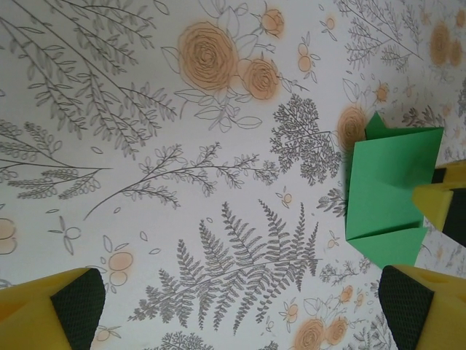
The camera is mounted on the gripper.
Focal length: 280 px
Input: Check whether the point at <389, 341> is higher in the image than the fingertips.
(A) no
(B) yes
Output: (A)
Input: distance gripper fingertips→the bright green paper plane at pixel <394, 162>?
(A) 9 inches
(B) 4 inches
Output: (A)
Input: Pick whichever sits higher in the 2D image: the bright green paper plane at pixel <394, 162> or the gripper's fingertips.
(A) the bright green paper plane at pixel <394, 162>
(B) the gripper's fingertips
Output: (A)
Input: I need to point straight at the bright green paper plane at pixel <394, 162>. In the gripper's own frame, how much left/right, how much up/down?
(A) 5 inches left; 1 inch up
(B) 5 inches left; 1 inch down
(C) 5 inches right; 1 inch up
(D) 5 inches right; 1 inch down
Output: (D)
